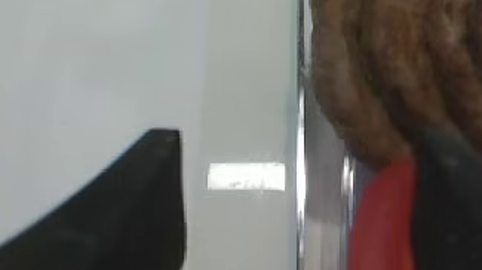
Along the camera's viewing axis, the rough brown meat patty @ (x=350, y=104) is 10 inches out.
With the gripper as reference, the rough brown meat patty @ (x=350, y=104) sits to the right.
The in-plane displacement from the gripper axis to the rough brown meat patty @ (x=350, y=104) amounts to 1 inch right and 2 inches down.
